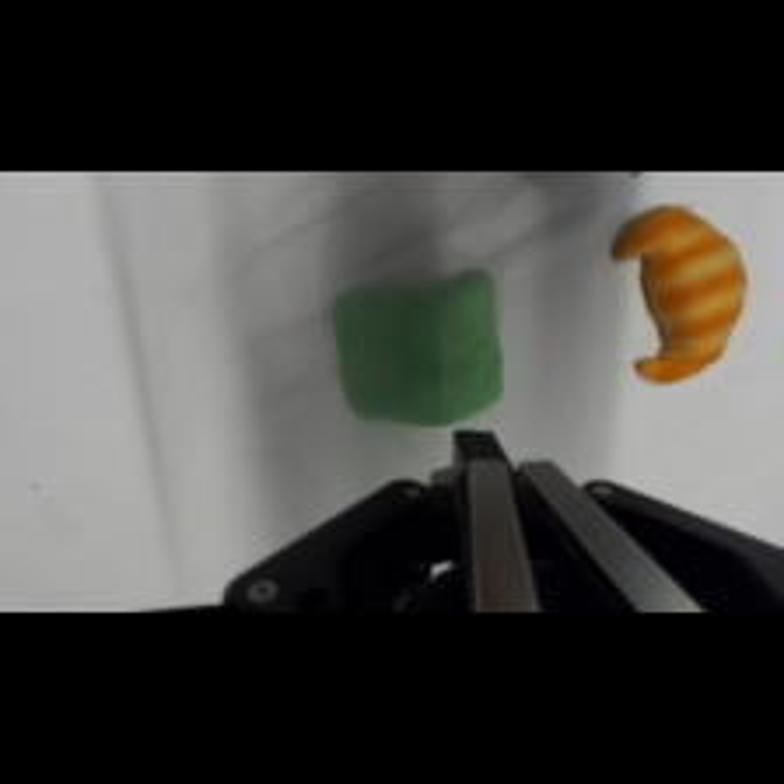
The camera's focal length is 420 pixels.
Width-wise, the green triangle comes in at 9.9 centimetres.
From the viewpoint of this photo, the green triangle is 23.4 centimetres away.
